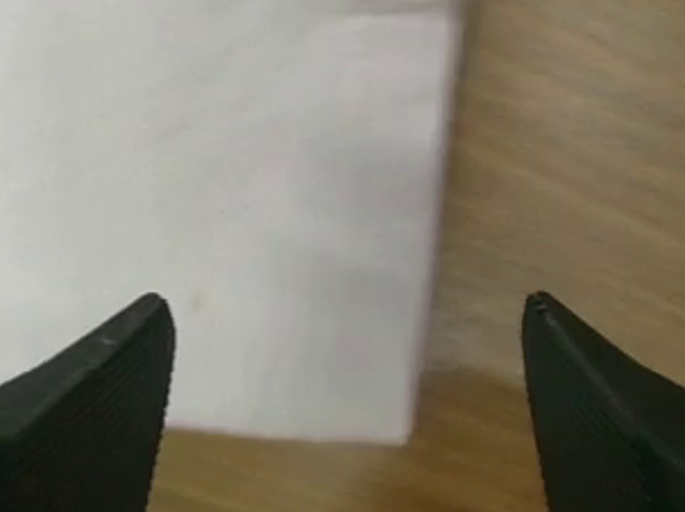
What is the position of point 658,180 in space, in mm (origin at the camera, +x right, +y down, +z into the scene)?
(69, -17, 192)

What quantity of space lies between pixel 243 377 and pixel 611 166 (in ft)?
0.315

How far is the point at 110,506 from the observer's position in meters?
0.118

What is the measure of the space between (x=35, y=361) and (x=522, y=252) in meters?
0.114

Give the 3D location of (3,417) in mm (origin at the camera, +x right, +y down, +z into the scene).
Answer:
(-36, 17, 97)

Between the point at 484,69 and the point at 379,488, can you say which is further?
the point at 379,488

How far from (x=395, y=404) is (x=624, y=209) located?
0.069m

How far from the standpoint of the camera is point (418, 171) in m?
0.193

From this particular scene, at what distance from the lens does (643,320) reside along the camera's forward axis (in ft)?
0.666

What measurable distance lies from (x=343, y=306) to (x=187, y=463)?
0.183ft

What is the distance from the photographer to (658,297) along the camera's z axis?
0.659 feet

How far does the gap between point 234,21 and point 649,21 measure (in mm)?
87

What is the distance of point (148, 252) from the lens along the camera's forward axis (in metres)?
0.199

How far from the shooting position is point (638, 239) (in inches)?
7.74

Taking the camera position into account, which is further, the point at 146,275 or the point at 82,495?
the point at 146,275

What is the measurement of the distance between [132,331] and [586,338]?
63 millimetres

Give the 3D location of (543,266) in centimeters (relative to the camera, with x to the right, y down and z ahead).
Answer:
(4.5, 0.2, 19.9)

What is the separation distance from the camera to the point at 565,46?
183 millimetres

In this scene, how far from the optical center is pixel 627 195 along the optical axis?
0.634ft

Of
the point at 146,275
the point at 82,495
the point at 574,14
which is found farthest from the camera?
the point at 146,275

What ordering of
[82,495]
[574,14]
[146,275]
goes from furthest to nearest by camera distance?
[146,275] → [574,14] → [82,495]

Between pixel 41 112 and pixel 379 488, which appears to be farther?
pixel 379 488

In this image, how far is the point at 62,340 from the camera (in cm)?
20.7
